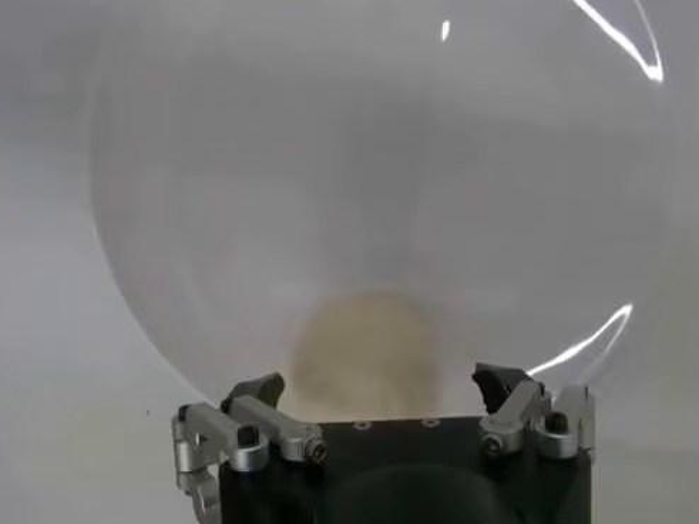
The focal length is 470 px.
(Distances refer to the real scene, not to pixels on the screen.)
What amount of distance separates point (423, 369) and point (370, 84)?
16.1 cm

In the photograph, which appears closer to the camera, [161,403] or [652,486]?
[161,403]

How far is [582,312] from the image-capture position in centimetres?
27.6

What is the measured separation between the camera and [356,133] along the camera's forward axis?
26.0 cm

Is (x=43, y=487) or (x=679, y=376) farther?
(x=679, y=376)

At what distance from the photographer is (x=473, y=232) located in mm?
267

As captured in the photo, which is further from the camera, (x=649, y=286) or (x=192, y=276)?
(x=649, y=286)

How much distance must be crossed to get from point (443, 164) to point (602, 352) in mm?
149

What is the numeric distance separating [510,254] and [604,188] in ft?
0.226

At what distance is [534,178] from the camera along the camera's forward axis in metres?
0.268

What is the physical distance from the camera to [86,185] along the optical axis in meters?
0.253

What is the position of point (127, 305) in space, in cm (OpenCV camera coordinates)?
(-12.1, 2.4, 25.5)

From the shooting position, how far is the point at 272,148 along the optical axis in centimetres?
25.6

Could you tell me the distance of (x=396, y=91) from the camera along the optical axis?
26.0cm

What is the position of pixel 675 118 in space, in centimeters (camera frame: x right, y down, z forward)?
(19.8, -8.7, 28.2)

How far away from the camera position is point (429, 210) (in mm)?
265

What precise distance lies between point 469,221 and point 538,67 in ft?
0.312

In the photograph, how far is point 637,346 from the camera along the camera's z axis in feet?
0.933

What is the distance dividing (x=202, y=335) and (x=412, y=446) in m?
0.148

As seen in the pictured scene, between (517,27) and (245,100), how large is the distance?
0.511 feet

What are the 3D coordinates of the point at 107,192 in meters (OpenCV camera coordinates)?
(-0.129, -0.037, 0.251)
